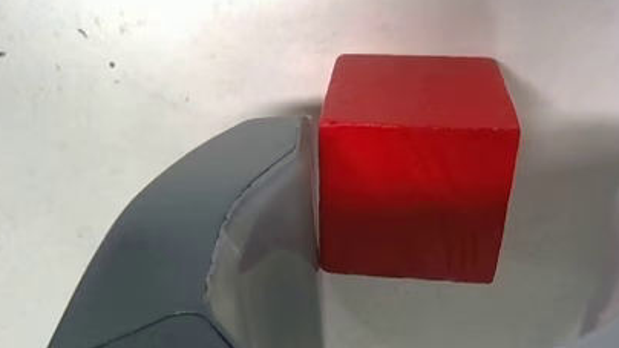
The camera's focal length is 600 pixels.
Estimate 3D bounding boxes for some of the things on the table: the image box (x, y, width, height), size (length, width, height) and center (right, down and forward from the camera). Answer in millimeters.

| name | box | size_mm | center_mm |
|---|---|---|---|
| red cube | [319, 55, 200, 229] | [38, 37, 44] | [24, -5, 141] |

